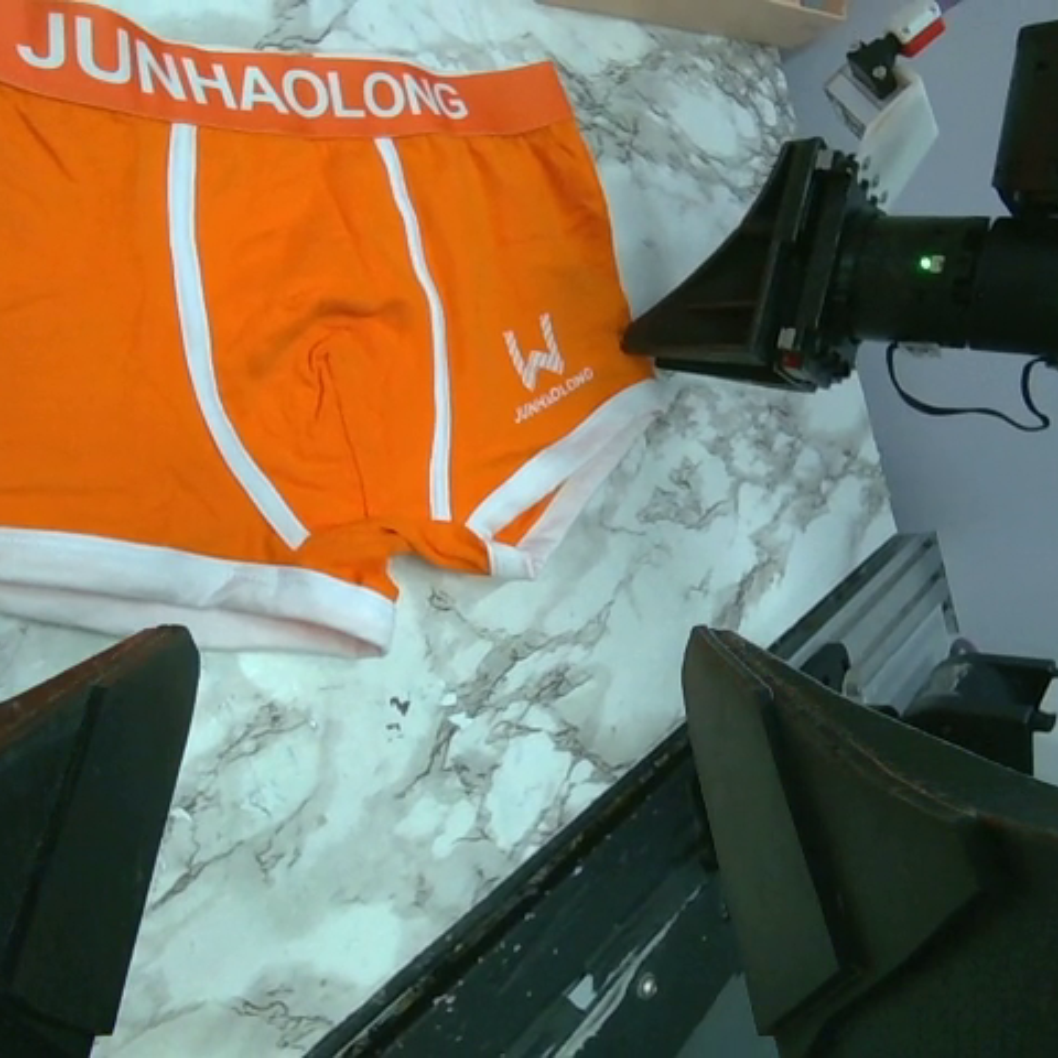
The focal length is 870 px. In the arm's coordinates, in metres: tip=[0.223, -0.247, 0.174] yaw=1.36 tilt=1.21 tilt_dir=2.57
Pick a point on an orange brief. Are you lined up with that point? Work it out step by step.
Orange brief: at (173, 331)
Where the gripper would land, going straight down: (102, 676)
Error right in the image ~ 0.010 m
Error up in the image ~ 0.114 m
Image right, in the arm's axes = (cos(yaw), sin(yaw)) = (cos(1.36), sin(1.36)) = (0.209, 0.978)
Image up, in the arm's axes = (-sin(yaw), cos(yaw)) = (-0.978, 0.209)
Move = error right * image right + error up * image up = 0.010 * (0.209, 0.978) + 0.114 * (-0.978, 0.209) = (-0.109, 0.034) m
Target = tip + move = (0.223, -0.247) + (-0.109, 0.034) = (0.114, -0.213) m
Length of the move = sqrt((-0.109)**2 + 0.034**2) = 0.114 m
Lined up (within 0.02 m)? 0.114 >= 0.02, so no
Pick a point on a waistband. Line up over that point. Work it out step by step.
Waistband: at (80, 54)
Where the gripper would land, going straight down: (102, 676)
Error right in the image ~ -0.029 m
Error up in the image ~ 0.193 m
Image right, in the arm's axes = (cos(yaw), sin(yaw)) = (cos(1.36), sin(1.36)) = (0.209, 0.978)
Image up, in the arm's axes = (-sin(yaw), cos(yaw)) = (-0.978, 0.209)
Move = error right * image right + error up * image up = -0.029 * (0.209, 0.978) + 0.193 * (-0.978, 0.209) = (-0.195, 0.012) m
Target = tip + move = (0.223, -0.247) + (-0.195, 0.012) = (0.028, -0.235) m
Length of the move = sqrt((-0.195)**2 + 0.012**2) = 0.195 m
Lined up before the move (within 0.02 m)? 0.195 >= 0.02, so no
